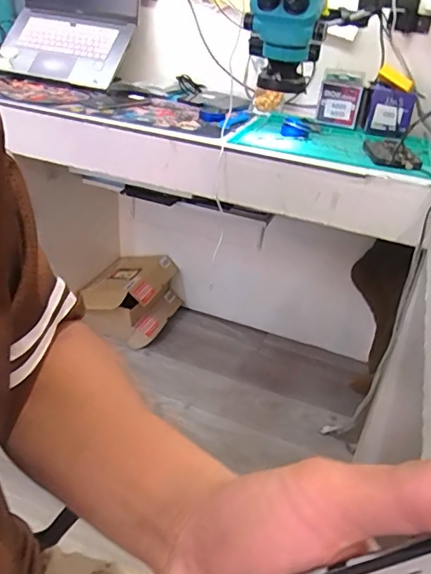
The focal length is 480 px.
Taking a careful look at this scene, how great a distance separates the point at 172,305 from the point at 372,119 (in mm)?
955

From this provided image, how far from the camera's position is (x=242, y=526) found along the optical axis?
0.178 m

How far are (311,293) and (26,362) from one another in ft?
4.316

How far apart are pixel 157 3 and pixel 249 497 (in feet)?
4.305

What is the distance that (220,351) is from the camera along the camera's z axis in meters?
1.711

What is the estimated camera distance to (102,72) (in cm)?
119.4

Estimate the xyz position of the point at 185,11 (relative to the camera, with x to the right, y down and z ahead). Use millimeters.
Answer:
(-75, -698, 1184)

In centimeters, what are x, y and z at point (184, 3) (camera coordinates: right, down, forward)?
(-7.6, -71.0, 117.2)

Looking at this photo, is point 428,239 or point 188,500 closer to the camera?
point 188,500

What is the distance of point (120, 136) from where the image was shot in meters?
0.982

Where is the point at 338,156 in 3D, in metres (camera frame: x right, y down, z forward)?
(0.245, -0.259, 0.929)

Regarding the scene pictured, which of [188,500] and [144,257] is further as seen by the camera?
[144,257]

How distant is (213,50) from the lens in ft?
3.942

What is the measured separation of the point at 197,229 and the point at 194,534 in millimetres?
1370

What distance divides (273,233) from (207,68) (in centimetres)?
50.3

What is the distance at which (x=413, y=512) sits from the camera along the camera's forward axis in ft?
0.482

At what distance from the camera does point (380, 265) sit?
1323 mm

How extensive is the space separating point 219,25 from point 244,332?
975 mm

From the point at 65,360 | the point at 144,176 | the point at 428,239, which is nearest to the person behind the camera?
the point at 65,360

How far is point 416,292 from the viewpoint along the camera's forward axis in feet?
3.093

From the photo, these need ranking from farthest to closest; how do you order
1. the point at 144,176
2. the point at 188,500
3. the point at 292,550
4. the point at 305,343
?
the point at 305,343 > the point at 144,176 > the point at 188,500 > the point at 292,550

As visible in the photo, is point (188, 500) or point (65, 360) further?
point (65, 360)

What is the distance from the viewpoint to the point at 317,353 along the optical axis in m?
1.625
